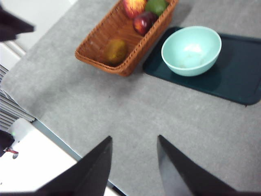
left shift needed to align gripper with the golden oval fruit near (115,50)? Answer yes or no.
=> Yes
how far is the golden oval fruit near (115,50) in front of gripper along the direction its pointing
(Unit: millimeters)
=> 390 millimeters
